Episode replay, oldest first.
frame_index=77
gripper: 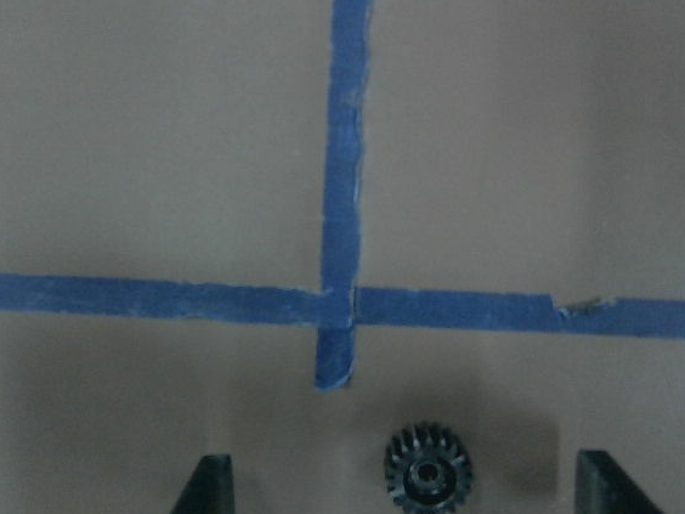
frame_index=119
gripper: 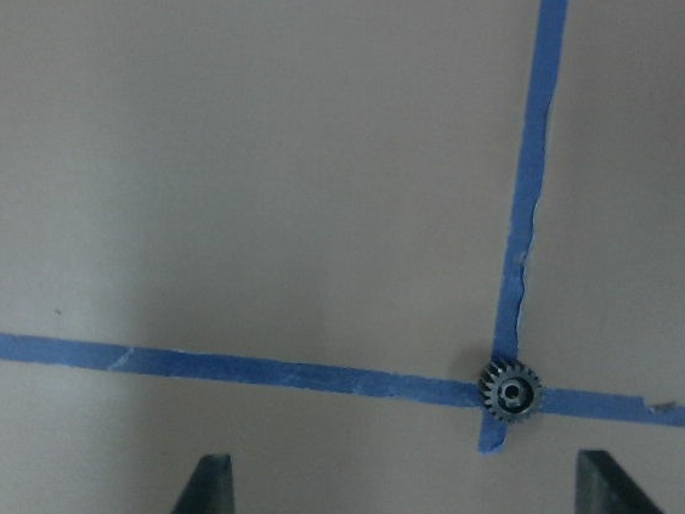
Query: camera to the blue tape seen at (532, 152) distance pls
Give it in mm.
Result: 203 mm
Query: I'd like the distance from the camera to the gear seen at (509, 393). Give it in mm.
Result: 204 mm
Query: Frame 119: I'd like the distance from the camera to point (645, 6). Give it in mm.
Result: 200 mm
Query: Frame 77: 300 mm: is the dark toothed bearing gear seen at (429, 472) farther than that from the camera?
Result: no
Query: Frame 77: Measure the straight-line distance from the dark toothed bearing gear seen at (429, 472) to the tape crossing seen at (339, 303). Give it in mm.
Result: 49 mm
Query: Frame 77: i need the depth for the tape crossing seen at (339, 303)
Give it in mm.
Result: 146 mm
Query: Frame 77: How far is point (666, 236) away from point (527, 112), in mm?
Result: 48 mm
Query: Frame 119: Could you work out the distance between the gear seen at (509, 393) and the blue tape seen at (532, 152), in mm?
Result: 88 mm
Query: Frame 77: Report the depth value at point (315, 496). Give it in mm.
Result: 152 mm
